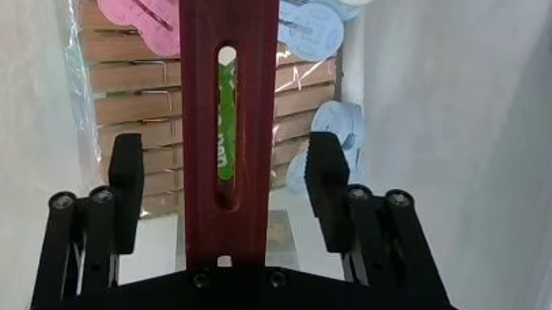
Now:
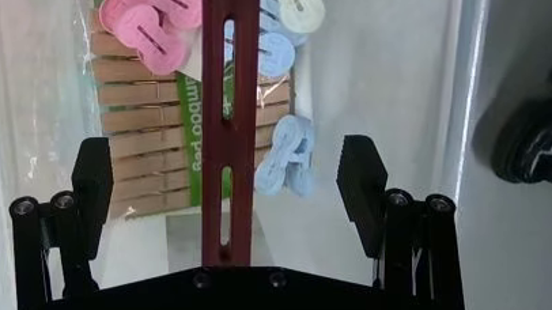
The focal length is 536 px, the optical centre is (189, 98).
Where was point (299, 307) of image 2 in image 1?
on the gripper
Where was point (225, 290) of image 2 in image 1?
on the gripper
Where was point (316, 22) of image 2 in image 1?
out of view
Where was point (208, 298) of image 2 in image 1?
on the gripper
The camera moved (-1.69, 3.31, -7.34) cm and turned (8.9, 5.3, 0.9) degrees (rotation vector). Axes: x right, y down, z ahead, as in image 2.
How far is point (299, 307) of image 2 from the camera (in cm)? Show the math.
Match in image 1: it moves with the camera, so can't triangulate
Depth ≈ 11.5 cm
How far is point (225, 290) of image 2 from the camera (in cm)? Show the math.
Match in image 1: it moves with the camera, so can't triangulate
Depth ≈ 12.0 cm
